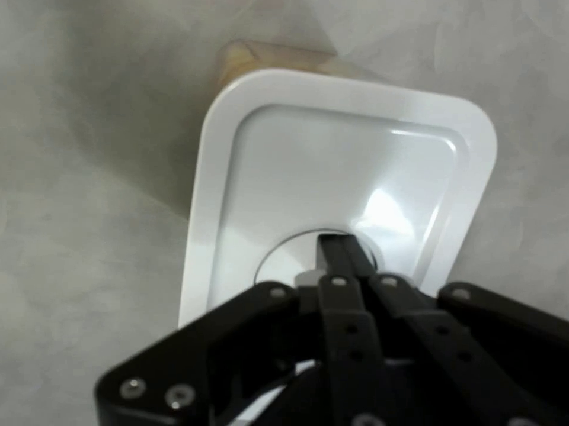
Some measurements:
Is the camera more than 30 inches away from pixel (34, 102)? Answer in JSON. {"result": false}
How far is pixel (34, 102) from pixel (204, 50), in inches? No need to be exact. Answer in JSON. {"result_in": 5}
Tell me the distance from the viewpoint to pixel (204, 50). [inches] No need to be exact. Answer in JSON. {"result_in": 11}
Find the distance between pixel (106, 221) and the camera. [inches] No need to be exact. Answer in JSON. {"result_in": 13}
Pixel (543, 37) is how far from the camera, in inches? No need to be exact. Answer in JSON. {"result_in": 12}
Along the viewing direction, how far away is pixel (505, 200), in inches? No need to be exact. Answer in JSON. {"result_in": 14}
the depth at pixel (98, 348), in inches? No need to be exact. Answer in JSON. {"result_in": 15}
